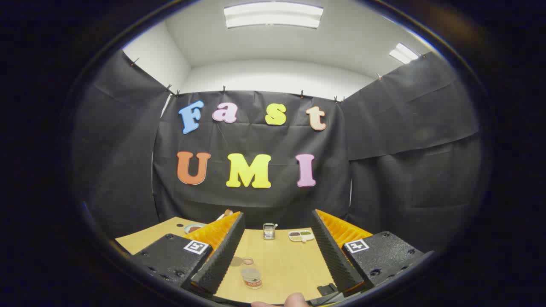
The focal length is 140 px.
**Find the distance between point (255, 123) and the camera.**
1.175 m

**Point (358, 218) is less than 0.5 m from camera, true? Yes or no?**
no

**Now determine: point (258, 216) or point (258, 132), which is farther from the camera?**
point (258, 132)

**Say which is nearer to the lens: point (277, 78) or point (265, 150).**
point (265, 150)

**What distance is point (370, 157) from the camera at?**
0.913 m

**Using depth, how far is point (358, 218) from point (277, 78)?**
2.090 m

